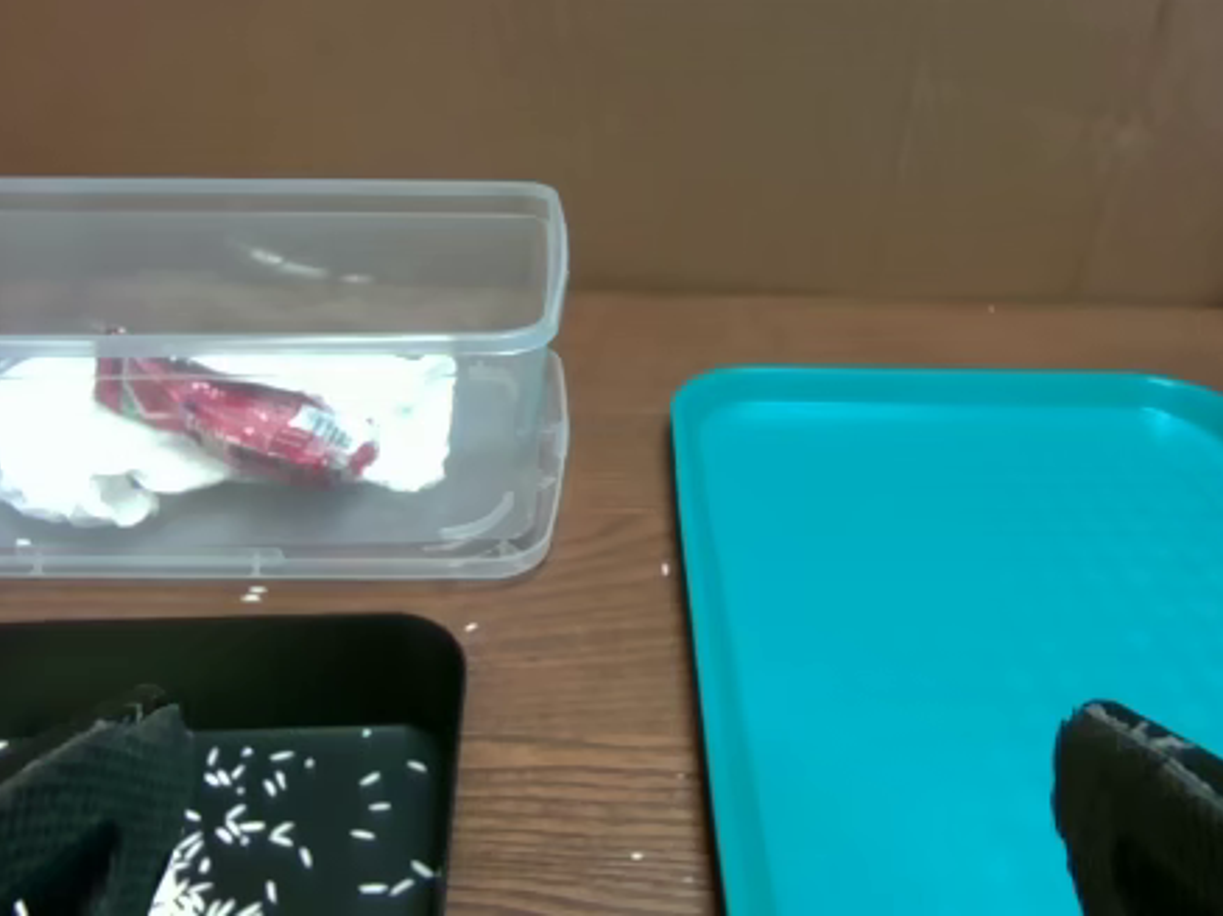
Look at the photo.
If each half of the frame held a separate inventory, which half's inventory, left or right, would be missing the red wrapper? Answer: Right.
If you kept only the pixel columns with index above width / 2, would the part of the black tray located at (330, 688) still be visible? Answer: No.
